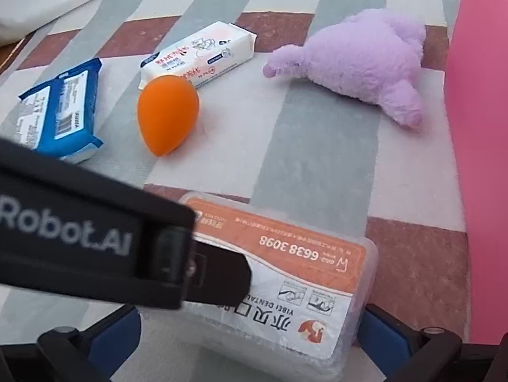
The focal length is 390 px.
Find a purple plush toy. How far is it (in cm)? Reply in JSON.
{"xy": [367, 56], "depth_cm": 20.7}
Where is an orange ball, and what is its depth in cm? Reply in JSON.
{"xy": [169, 100], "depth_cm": 21.8}
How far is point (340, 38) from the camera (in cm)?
21.8
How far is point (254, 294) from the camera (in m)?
0.123
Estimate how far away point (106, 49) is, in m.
0.333
